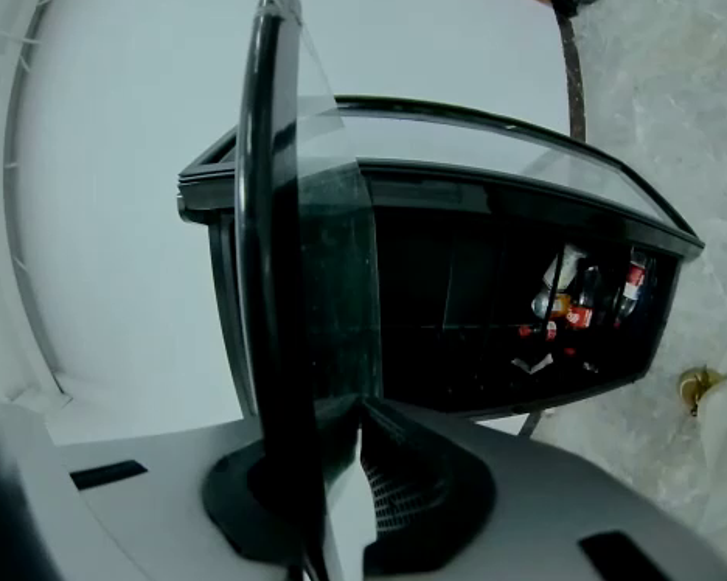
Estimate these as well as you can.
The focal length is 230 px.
sensor-to-surface at (202, 114) distance (centimetres): 51.5
camera range to the surface at (486, 263) (centimetres): 55.9
range to the shelf @ (460, 295) (centimetres): 59.7
the surface at (202, 114)–the shelf @ (460, 295) distance (centimetres): 92.7
Distance (the surface at (426, 173), the surface at (566, 283)) (centimetres): 53.3
viewer distance to the surface at (553, 218) (centimetres): 23.0
the surface at (566, 283) depth (centimetres): 48.2
spatial distance the surface at (229, 109) to the surface at (486, 263) (centimetres): 84.6
